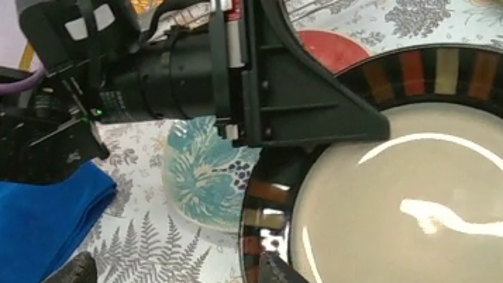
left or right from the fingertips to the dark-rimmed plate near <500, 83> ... right
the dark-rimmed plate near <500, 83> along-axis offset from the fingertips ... 156 mm
